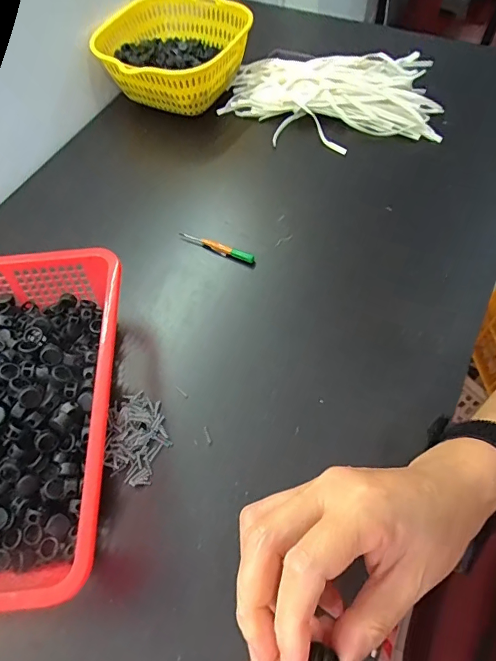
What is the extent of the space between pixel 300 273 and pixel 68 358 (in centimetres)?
27.0

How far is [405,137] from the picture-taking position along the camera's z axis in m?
0.62

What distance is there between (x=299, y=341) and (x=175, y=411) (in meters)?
0.15

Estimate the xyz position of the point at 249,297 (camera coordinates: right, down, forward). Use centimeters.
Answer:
(0.3, -3.6, 48.1)

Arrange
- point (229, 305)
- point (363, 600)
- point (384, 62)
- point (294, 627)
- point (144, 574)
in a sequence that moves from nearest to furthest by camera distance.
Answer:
point (294, 627)
point (363, 600)
point (144, 574)
point (229, 305)
point (384, 62)

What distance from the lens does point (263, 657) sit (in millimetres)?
171

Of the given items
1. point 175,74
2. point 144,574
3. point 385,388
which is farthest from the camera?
point 175,74

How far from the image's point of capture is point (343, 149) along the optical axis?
60.0 centimetres

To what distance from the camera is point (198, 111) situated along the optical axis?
0.64 meters

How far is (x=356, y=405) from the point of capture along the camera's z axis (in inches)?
16.21

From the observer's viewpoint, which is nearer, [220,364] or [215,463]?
[215,463]

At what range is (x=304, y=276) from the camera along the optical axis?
50.2cm

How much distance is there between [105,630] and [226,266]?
14.37 inches

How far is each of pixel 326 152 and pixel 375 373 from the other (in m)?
0.36

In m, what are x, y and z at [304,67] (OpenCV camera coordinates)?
(0.084, -0.384, 0.645)

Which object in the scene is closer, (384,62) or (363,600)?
(363,600)

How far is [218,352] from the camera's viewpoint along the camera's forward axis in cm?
44.8

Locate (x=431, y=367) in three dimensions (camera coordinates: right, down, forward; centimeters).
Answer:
(18.2, 3.7, 41.5)

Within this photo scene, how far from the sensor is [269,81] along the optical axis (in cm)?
65.5

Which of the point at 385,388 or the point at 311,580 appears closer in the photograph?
the point at 311,580

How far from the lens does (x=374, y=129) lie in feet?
2.06

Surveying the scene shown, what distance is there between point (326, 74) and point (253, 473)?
57.3 cm
